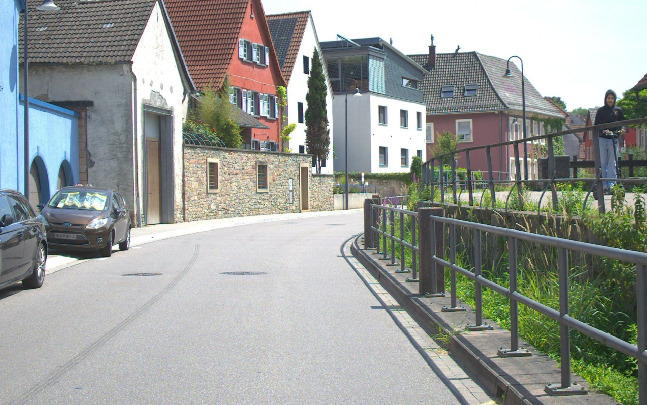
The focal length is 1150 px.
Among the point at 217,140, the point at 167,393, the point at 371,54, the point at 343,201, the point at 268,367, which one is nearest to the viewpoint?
the point at 167,393

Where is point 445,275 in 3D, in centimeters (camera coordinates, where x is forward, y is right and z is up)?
(1455, 157, -96)

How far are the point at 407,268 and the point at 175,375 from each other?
34.8 ft

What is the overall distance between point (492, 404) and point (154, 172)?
106 feet

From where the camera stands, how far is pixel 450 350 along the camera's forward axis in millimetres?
10989

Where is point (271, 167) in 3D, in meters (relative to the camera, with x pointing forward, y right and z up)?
(53.22, -2.32, 1.40)

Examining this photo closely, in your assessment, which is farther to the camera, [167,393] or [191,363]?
[191,363]

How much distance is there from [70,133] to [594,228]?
1039 inches

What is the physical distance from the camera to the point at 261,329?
1233cm

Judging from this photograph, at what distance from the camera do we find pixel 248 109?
50.6 meters

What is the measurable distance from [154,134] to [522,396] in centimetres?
3290

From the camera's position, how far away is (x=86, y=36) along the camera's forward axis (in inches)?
1568

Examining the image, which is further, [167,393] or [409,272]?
[409,272]

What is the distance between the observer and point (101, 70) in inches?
1522

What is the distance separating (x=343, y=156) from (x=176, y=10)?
904 inches

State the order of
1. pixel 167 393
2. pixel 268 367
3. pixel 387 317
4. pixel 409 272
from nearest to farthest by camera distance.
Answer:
pixel 167 393 < pixel 268 367 < pixel 387 317 < pixel 409 272

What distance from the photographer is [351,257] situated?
82.8ft

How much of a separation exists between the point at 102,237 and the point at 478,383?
639 inches

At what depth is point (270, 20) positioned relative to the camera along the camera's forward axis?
196ft

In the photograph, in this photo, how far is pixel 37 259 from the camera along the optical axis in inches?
652

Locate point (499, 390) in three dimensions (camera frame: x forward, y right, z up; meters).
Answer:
(8.60, 1.32, -1.42)

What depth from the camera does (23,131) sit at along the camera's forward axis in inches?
1204

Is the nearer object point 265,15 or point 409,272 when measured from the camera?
point 409,272
